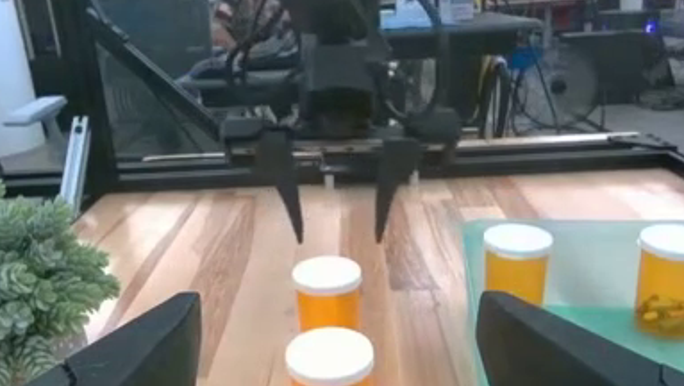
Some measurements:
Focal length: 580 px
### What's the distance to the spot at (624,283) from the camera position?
~445 millimetres.

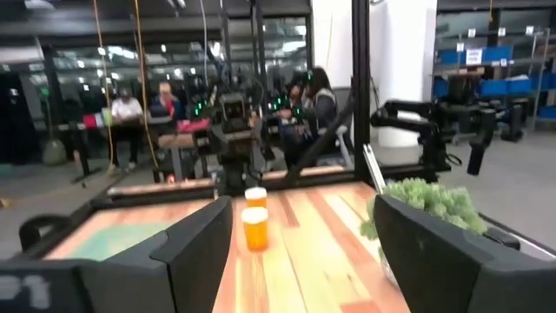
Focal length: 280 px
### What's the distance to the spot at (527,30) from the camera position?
~4262 millimetres.

